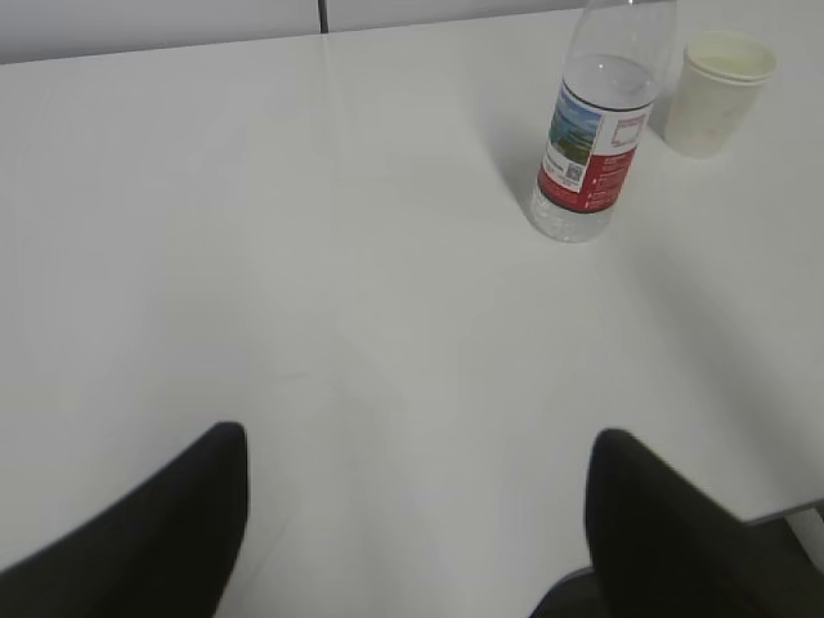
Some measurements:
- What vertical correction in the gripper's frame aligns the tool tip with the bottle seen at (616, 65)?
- 6.4 cm up
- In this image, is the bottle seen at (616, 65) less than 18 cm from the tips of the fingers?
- no
